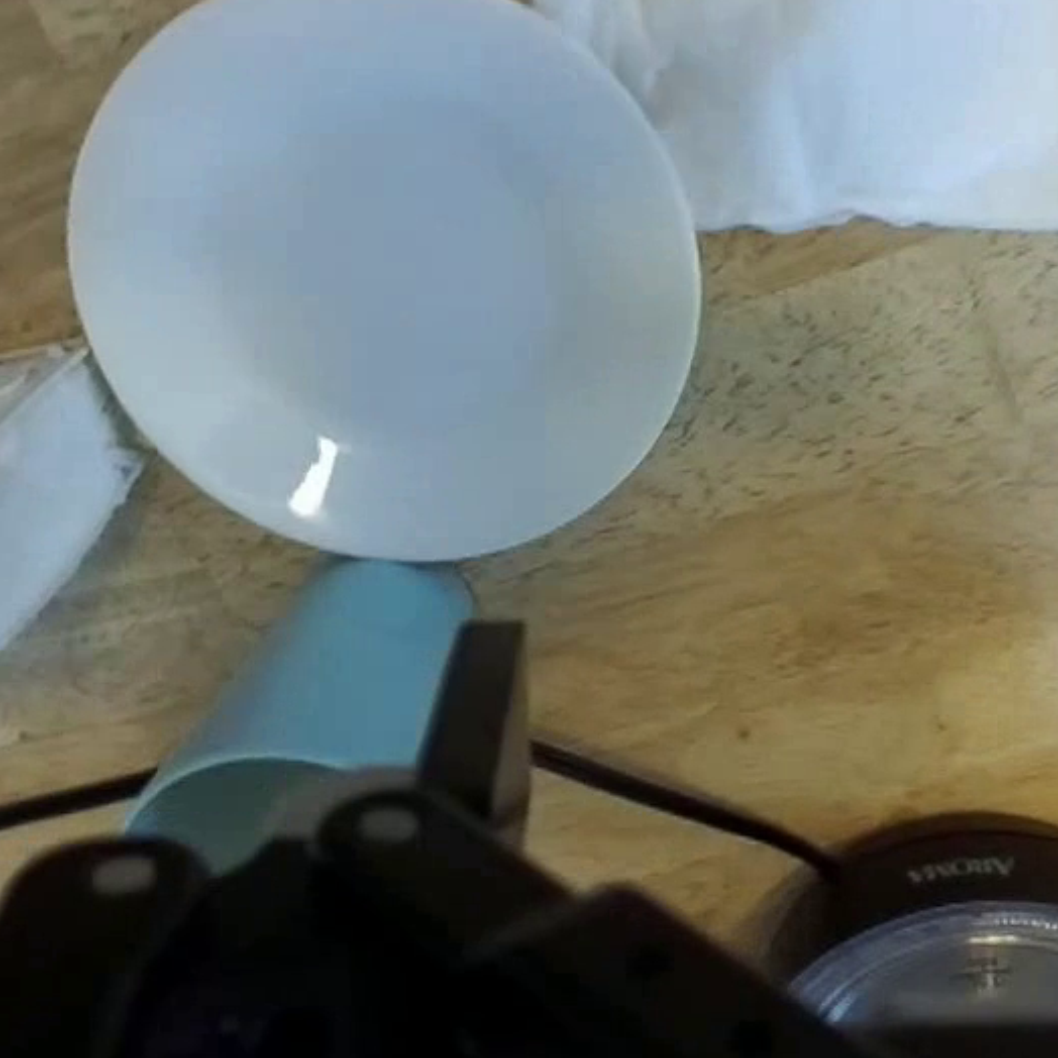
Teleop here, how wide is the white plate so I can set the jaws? roughly 16.7 centimeters
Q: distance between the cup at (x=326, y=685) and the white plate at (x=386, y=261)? roughly 11.8 centimeters
